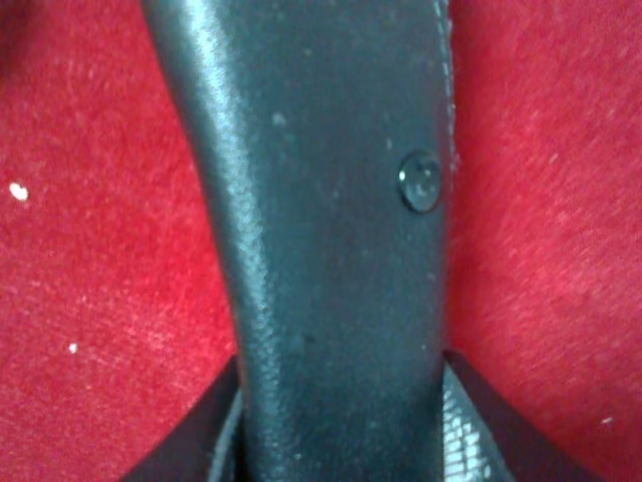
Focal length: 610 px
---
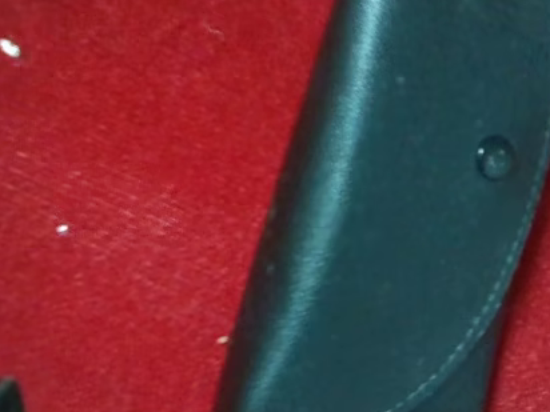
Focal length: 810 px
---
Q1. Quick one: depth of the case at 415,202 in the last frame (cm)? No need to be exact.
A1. 18cm

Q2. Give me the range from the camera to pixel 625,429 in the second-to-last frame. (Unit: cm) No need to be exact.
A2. 20cm

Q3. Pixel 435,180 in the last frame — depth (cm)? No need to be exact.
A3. 18cm

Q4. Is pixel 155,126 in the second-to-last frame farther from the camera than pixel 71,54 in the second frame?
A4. No

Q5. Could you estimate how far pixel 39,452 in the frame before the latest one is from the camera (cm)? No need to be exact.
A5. 20cm

